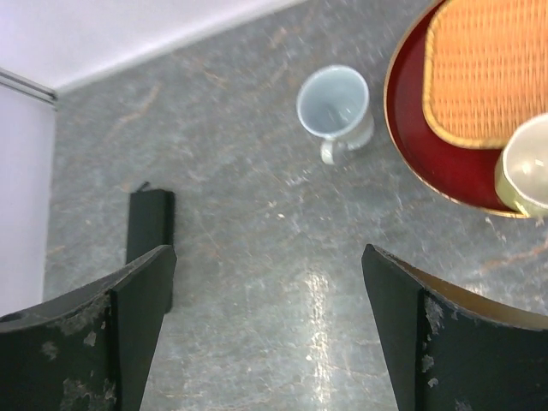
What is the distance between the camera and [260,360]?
1.617 feet

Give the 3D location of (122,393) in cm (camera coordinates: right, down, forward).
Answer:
(-4.5, 5.6, 9.9)

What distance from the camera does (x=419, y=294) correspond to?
0.094 m

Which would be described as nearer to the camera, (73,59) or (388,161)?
(388,161)

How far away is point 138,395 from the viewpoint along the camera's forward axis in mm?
111

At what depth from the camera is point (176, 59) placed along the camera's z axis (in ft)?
2.146

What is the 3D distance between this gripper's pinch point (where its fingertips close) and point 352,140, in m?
0.319

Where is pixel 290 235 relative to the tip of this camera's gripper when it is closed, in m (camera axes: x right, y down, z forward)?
(0.029, 0.023, 0.349)

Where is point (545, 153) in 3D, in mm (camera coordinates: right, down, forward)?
(232, -45, 281)

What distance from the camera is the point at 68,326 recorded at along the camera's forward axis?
0.073 metres

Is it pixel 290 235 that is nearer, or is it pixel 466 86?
pixel 466 86

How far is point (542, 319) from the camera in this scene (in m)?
0.069

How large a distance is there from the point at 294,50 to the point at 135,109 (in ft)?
1.168

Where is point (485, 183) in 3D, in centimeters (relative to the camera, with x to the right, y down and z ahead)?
(24.9, -2.6, 38.7)

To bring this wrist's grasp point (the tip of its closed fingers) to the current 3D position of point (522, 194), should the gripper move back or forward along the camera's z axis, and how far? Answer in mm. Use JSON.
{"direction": "forward", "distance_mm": 134}

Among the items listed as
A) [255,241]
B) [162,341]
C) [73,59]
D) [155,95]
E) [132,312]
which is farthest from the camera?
[73,59]

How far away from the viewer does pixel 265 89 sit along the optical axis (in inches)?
21.71

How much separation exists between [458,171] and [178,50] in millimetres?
551

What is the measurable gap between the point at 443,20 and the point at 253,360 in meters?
0.529

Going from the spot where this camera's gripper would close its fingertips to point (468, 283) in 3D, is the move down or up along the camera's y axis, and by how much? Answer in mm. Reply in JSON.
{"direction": "down", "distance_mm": 70}

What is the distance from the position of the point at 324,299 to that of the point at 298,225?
11.0 centimetres

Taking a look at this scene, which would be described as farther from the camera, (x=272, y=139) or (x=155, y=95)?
(x=155, y=95)

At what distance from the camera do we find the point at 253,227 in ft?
1.731

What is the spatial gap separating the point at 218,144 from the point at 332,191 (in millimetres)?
223

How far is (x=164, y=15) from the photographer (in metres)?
0.614

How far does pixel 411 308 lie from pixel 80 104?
88.3cm

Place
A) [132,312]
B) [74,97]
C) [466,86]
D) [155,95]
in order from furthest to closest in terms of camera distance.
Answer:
[74,97] → [155,95] → [466,86] → [132,312]
